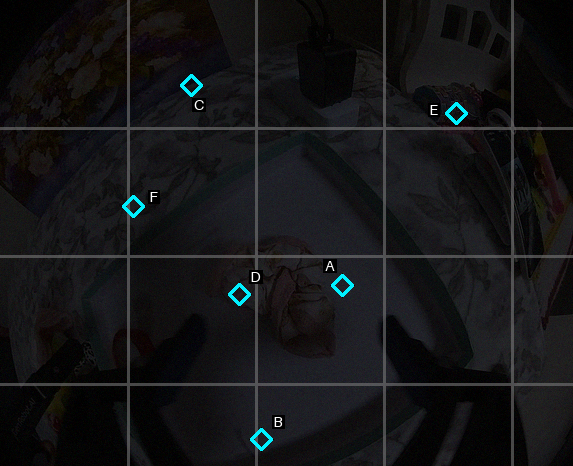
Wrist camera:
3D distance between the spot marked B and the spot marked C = 490 millimeters
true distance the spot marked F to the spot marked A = 245 millimeters
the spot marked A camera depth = 161 millimeters
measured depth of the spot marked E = 189 millimeters
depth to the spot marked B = 131 millimeters
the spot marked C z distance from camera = 274 millimeters
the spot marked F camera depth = 210 millimeters
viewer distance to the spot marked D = 135 millimeters
